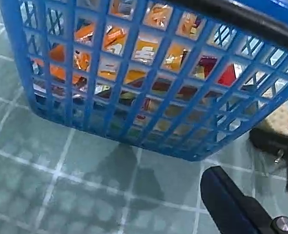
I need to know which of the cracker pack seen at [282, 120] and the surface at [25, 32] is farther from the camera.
Seen from the camera, of the cracker pack seen at [282, 120] and the surface at [25, 32] the further one is the cracker pack seen at [282, 120].

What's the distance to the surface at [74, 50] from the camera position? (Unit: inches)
The surface at [74, 50] is at a depth of 4 inches.

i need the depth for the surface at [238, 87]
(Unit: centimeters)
From the lens, the surface at [238, 87] is about 10 centimeters away.

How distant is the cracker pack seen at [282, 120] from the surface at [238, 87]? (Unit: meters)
The cracker pack seen at [282, 120] lies at a distance from the surface at [238, 87] of about 0.14 meters.

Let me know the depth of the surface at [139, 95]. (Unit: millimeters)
The surface at [139, 95] sits 121 millimeters from the camera.

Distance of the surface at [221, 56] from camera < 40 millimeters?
No

